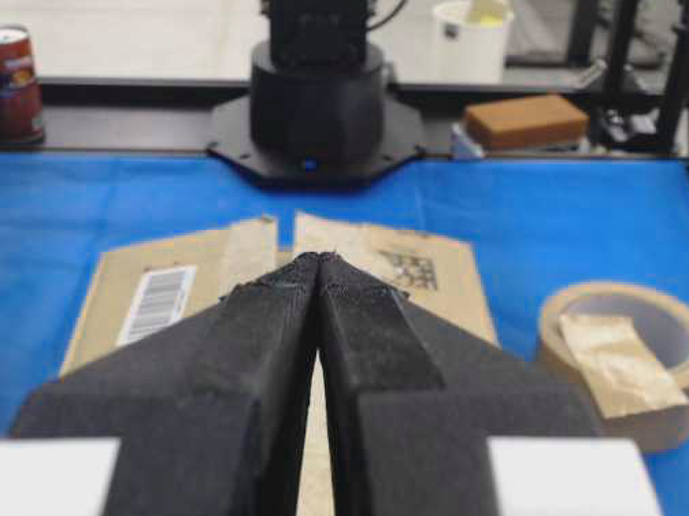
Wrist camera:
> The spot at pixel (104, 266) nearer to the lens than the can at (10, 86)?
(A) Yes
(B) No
A
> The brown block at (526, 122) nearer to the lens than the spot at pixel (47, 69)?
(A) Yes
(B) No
A
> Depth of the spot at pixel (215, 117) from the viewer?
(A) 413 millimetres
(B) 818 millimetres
B
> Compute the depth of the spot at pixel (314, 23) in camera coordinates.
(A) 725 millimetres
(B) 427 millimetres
A
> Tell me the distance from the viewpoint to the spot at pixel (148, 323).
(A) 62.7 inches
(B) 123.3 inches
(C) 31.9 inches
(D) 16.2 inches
D
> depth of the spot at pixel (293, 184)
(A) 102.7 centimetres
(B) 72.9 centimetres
B
